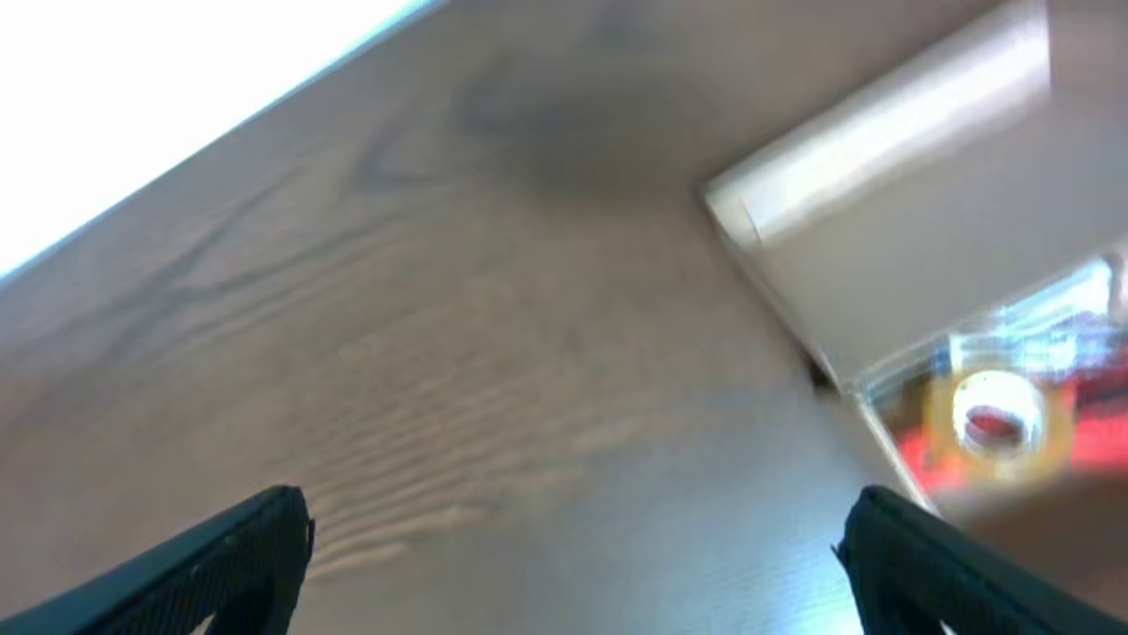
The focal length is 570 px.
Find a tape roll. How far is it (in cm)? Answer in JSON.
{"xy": [996, 415], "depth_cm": 30.3}
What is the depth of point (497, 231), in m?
0.391
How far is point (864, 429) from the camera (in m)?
0.321
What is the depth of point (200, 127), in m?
0.442
